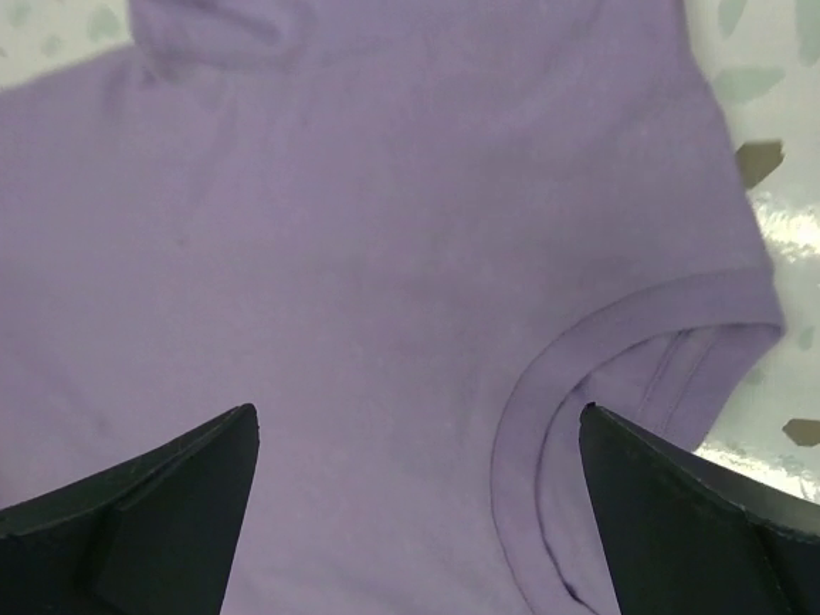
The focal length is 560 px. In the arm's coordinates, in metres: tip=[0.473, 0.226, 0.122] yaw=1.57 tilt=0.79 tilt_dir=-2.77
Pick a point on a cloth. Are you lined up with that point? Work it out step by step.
Cloth: pixel (416, 227)
Spot straight below the gripper: (501, 357)
Offset right in the picture ≈ -0.038 m
Offset up in the picture ≈ 0.056 m
Picture right, in the arm's axes = (cos(yaw), sin(yaw)) = (cos(1.57), sin(1.57)) = (0.001, 1.000)
Picture up, in the arm's axes = (-sin(yaw), cos(yaw)) = (-1.000, 0.001)
Move = offset right × picture right + offset up × picture up = -0.038 × (0.001, 1.000) + 0.056 × (-1.000, 0.001) = (-0.056, -0.038) m
New position = tip + move = (0.473, 0.226) + (-0.056, -0.038) = (0.417, 0.188) m
Distance to move = √((-0.056)² + (-0.038)²) = 0.068 m
Lined up (within 0.02 m)? 0.068 ≥ 0.02, so no
